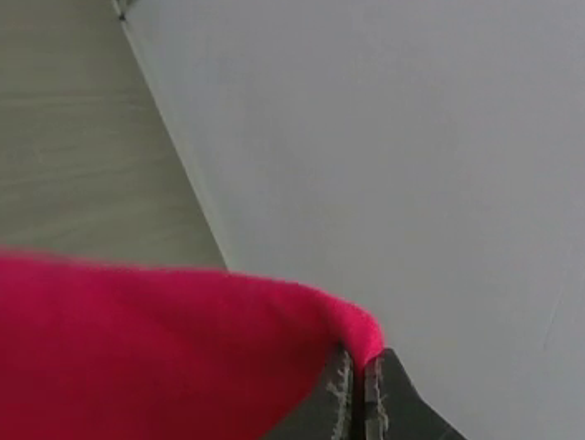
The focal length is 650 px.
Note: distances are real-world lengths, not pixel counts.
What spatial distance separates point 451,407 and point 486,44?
15.61 inches

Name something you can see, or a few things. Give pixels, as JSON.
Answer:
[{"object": "red cloth", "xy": [63, 354]}]

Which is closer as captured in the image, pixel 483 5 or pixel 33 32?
pixel 483 5

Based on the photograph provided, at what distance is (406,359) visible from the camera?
74.0 cm

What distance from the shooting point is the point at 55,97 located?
71.8 cm

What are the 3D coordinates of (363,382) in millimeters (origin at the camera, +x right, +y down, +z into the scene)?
(13, 30, 117)

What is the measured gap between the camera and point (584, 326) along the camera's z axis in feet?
2.004

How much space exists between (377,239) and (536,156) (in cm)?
20.4

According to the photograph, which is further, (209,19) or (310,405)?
(209,19)

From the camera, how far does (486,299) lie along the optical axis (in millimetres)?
668

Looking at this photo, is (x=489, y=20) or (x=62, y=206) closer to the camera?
(x=489, y=20)

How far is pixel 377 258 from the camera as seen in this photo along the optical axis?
737 mm

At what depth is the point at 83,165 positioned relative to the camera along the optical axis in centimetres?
71.3

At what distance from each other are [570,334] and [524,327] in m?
0.048

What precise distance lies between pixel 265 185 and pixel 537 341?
36.8cm

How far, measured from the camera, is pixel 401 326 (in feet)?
2.412

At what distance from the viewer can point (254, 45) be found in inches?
30.64

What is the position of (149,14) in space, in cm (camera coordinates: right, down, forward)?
(-17.3, -25.3, 85.9)
